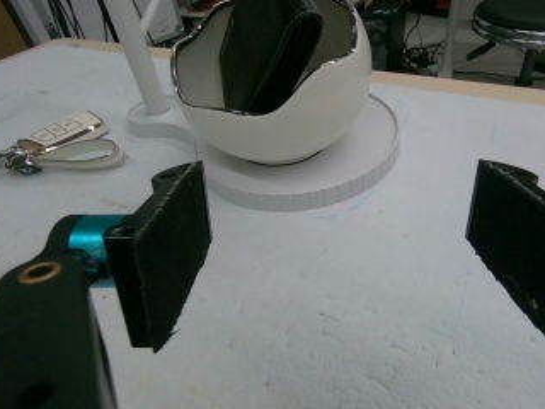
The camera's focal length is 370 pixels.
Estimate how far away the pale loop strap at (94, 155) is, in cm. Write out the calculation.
Physical size: about 7.3 cm
Endpoints: (41, 155), (125, 155)
Size in pixels = 125 - 41 = 84 px
Depth = focal length * physical size / size in pixels = 370 * 7.3 / 84 = 32.2 cm
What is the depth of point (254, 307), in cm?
19.2
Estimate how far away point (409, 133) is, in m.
0.31
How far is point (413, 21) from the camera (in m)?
2.30
